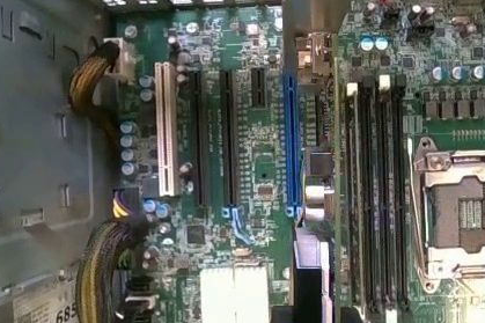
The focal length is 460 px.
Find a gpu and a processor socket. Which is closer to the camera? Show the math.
Gpu: at (311, 293), depth: about 14.4 cm
Processor socket: at (468, 212), depth: about 29.7 cm
Comparison: 14.4 < 29.7
Closer to the camera: gpu
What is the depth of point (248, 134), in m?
0.302
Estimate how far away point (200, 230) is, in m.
0.305
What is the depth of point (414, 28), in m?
0.289
